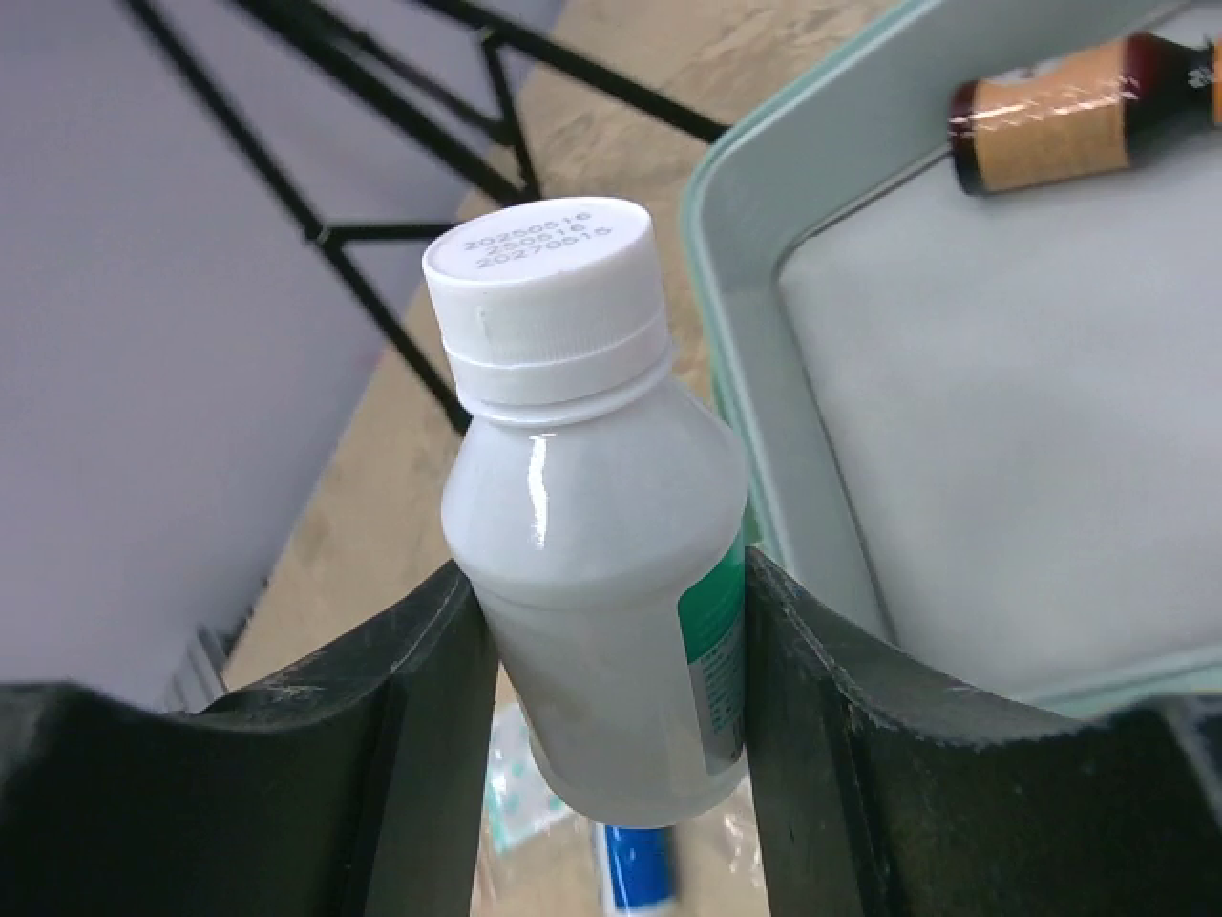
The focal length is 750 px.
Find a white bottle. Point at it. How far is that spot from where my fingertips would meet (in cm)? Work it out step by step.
Where the fingertips would meet: pixel (619, 560), depth ≈ 14.9 cm
White bottle: pixel (596, 497), depth ≈ 9.5 cm
Forward = object depth − fingertip depth = 9.5 − 14.9 = -5.4 cm
Right of the fingertips ≈ -0.2 cm
Down from the fingertips ≈ -1.4 cm
Distance = √(forward² + right² + down²) = √((-5.4)² + (-0.2)² + (-1.4)²) = 5.6 cm
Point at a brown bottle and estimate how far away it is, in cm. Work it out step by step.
Pixel: (1089, 113)
Opposite edges: (1071, 57), (1104, 170)
Span in pixels = √((1104 − 1071)² + (170 − 57)²) = 118 px
Physical span ≈ 4.2 cm
Depth = focal length × physical span ÷ span in pixels = 750 × 4.2 ÷ 118 = 26.7 cm
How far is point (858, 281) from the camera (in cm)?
34.7
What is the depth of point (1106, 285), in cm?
27.8
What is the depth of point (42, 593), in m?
0.576
